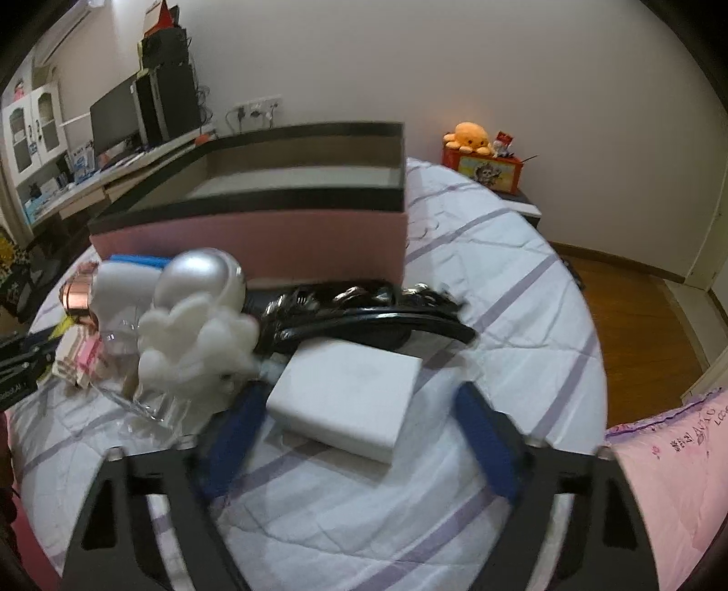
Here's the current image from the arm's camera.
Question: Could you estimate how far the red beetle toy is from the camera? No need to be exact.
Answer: not in this picture

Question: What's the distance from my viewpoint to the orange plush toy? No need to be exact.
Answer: approximately 85 cm

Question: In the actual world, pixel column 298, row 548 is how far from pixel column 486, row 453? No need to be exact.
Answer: approximately 7 cm

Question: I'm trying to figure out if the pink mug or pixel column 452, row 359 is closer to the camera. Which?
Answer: not in frame

